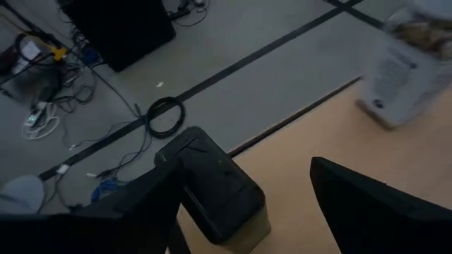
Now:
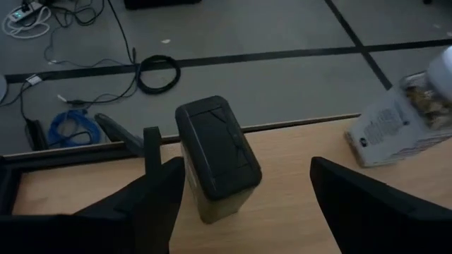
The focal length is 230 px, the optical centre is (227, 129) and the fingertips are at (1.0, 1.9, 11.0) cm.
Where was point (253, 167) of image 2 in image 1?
[250, 189]
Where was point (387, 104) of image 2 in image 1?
[383, 54]
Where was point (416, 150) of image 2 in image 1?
[440, 86]
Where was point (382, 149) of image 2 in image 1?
[401, 103]
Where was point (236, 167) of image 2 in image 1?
[231, 198]
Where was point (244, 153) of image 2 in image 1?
[236, 176]
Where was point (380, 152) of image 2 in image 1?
[401, 107]
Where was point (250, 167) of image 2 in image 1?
[246, 190]
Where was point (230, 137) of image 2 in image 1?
[216, 166]
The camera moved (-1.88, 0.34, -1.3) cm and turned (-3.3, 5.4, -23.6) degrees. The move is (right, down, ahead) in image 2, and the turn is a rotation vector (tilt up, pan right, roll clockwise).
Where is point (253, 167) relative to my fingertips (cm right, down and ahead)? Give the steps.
Match in image 1: (250, 189)
Lens distortion: small
Corrected for the turn = (250, 189) rotated by (3.3, -5.4, 23.6) degrees = (206, 175)
Disparity in x = 206 − 253 = -47 px
Pixels from centre = 206 − 227 = -21 px
Depth = (focal length × move right − pixels from centre × move ahead) ÷ disparity = (230 × (-1.88) − (-21) × (-1.3)) ÷ (-47) = (-432.4 − 27.3) ÷ (-47) = -459.7 ÷ (-47) = 9.8 cm
Right of the camera = (x − centre x) × depth ÷ focal length = (253 − 227) × 9.8 ÷ 230 = 1.1 cm
Down from the camera = (y − centre y) × depth ÷ focal length = (167 − 129) × 9.8 ÷ 230 = 1.6 cm
Offset = (right, down, depth) − fingertips = (1.1, 1.6, 9.8) − (1.0, 1.9, 11.0) = (0.1, -0.3, -1.2) cm
Would the fingertips close on that exact spot? yes
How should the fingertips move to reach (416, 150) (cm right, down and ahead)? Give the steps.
Match in image 1: (440, 86)
Lens distortion: small
Corrected for the turn = (440, 86) rotated by (3.3, -5.4, 23.6) degrees = (405, 155)
Disparity in x = 405 − 416 = -11 px
Pixels from centre = 405 − 227 = 178 px
Depth = (focal length × move right − pixels from centre × move ahead) ÷ disparity = (230 × (-1.88) − 178 × (-1.3)) ÷ (-11) = (-432.4 − (-231.4)) ÷ (-11) = -201 ÷ (-11) = 18.3 cm
Right of the camera ≈ 15.3 cm
Down from the camera ≈ 1.7 cm
Offset = (right, down, depth) − fingertips = (15.3, 1.7, 18.3) − (1.0, 1.9, 11.0) = (14.3, -0.2, 7.3) cm
Would the fingertips close on that exact spot? no
